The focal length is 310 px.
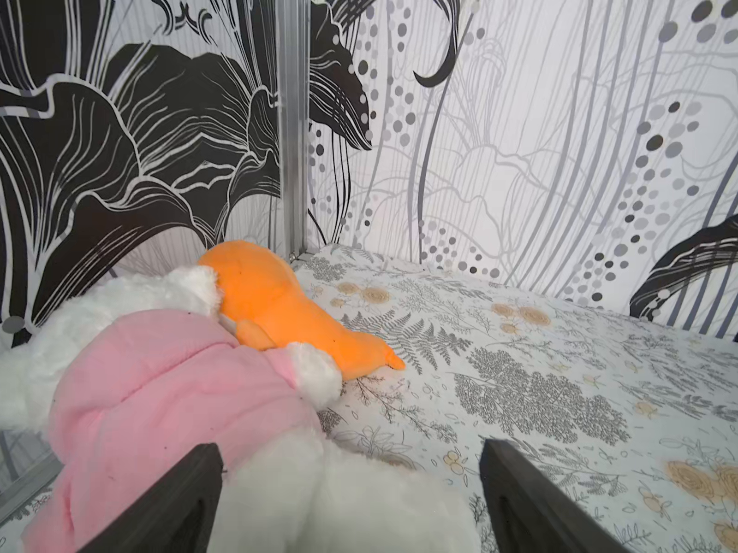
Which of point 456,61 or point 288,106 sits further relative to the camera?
point 288,106

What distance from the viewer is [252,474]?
0.452 ft

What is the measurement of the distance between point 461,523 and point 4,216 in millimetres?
341

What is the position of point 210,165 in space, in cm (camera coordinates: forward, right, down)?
(36.6, -19.4, -12.7)

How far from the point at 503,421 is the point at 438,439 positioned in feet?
0.224

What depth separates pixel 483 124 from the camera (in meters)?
0.432

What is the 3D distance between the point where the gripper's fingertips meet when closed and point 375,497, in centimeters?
9.5

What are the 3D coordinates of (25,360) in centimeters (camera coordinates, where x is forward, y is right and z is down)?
(17.0, -20.6, 4.7)

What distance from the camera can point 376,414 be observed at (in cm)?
27.6

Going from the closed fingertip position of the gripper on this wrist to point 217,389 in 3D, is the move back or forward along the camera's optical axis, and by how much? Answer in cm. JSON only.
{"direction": "forward", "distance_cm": 6.2}

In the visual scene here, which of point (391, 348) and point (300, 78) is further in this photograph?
point (300, 78)

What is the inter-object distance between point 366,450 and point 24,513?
22.5 centimetres

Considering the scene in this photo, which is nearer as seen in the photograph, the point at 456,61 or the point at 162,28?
the point at 162,28

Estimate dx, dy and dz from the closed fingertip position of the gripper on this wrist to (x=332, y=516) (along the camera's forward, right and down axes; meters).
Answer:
(0.064, -0.012, 0.065)

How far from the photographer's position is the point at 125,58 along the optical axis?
0.247m

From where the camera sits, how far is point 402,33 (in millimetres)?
420

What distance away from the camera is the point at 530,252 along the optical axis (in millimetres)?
474

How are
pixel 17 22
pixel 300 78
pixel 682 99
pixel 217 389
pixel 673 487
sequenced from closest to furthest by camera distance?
1. pixel 217 389
2. pixel 17 22
3. pixel 673 487
4. pixel 682 99
5. pixel 300 78

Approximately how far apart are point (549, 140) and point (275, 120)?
1.265 ft

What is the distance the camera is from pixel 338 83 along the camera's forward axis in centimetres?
46.9

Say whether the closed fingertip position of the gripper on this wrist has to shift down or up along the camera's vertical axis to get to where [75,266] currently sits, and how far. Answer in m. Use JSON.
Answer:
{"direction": "up", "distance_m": 0.059}

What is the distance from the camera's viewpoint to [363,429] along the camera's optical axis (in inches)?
10.26

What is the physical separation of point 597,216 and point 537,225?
68 mm

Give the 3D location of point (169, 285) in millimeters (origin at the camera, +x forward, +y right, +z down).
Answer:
(227, -154, 7)

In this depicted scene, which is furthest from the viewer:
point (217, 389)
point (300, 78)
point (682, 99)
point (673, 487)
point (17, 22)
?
point (300, 78)

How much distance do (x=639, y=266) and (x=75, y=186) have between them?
0.626 metres

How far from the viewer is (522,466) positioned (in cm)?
8.9
